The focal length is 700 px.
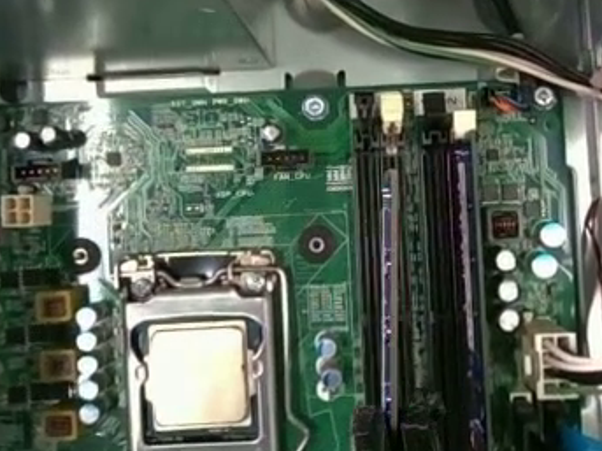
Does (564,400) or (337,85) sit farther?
(337,85)

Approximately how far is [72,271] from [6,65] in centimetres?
6.6

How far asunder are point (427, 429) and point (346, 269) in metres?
0.091

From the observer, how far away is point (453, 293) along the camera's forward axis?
0.691 ft

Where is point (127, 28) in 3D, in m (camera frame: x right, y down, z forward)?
(-0.043, -0.048, 0.170)

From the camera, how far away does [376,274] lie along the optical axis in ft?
0.714

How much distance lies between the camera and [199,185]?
0.224m

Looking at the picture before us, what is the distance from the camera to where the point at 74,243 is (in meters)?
0.227

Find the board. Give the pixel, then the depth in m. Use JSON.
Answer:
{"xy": [215, 155], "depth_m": 0.223}

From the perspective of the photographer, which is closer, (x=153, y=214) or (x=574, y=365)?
(x=574, y=365)

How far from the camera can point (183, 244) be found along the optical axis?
0.225 m

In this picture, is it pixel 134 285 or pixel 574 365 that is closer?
pixel 574 365

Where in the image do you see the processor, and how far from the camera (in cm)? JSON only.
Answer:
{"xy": [199, 372], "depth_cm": 22.0}

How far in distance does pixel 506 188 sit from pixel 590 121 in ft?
0.124

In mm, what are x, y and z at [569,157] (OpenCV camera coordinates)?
(88, -22, 221)

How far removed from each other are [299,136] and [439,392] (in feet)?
0.294

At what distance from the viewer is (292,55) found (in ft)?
0.752

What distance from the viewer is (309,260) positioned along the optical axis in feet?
0.725

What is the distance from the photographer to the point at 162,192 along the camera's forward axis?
0.737ft
